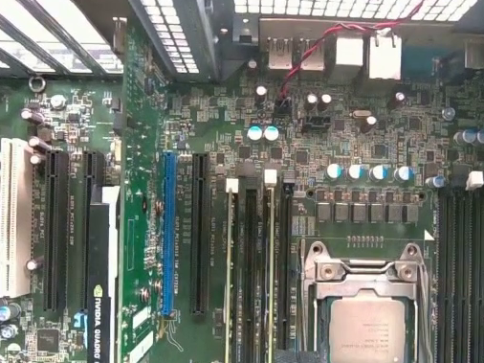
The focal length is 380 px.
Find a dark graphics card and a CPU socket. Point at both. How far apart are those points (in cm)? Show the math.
Dark graphics card: at (102, 303), depth ≈ 14.8 cm
CPU socket: at (369, 331), depth ≈ 21.5 cm
Offset in the image plane ≈ 12.6 cm
Depth offset = 21.5 - 14.8 = 6.7 cm
Straight-line distance = sqrt(offset in the image plane^2 + depth offset^2) = sqrt(12.6^2 + 6.7^2) = 14.3 cm
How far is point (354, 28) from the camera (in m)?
0.191
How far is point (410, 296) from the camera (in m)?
0.216
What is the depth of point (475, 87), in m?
0.227
